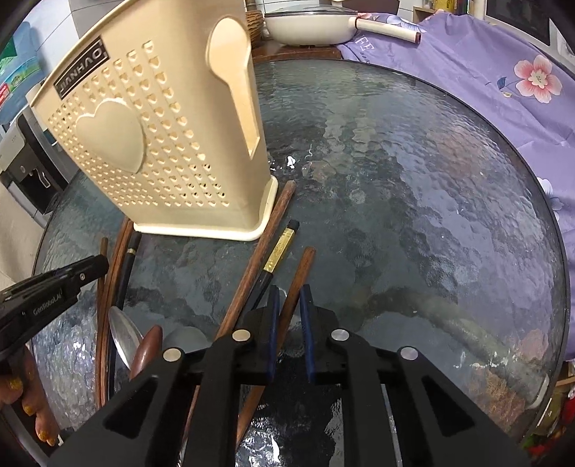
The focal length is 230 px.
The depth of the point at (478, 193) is 15.7 centimetres.
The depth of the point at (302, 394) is 10.1 centimetres.
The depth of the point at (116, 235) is 18.4 centimetres.
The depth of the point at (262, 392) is 10.2 centimetres.
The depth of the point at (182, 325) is 13.0 centimetres.
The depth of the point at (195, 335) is 12.5 centimetres.
